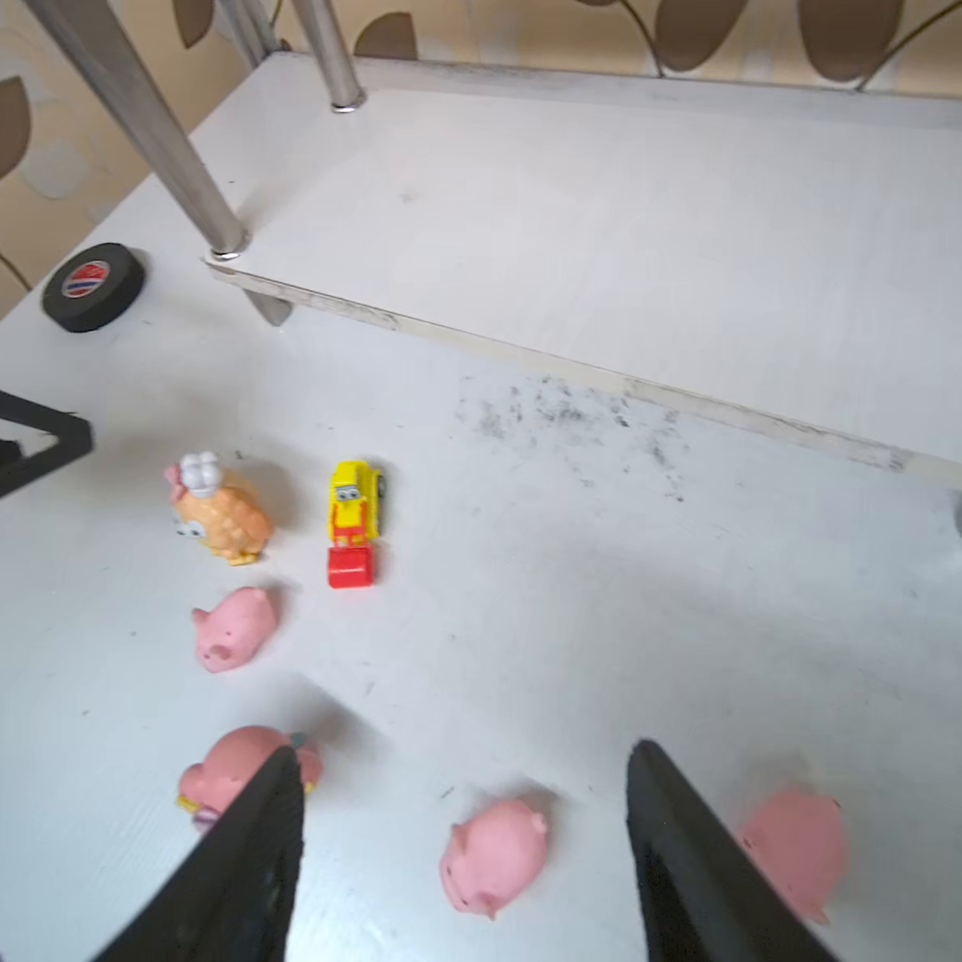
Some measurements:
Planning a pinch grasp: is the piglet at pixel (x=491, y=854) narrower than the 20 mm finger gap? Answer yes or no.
No.
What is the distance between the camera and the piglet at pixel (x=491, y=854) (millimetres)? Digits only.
223
